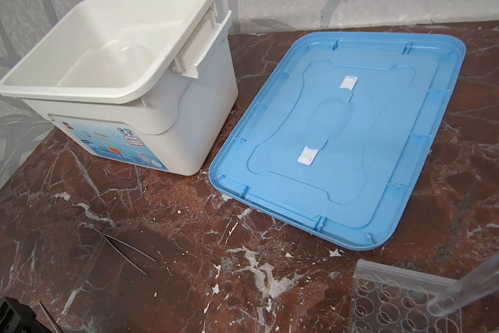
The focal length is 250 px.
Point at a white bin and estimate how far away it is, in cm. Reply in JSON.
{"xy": [127, 75], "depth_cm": 53.8}
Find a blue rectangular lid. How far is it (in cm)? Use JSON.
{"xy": [324, 150], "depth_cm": 34.5}
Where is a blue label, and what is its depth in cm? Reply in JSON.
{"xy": [112, 140], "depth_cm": 39.0}
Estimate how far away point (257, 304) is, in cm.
28.5
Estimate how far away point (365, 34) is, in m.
0.411
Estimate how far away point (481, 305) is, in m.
0.224
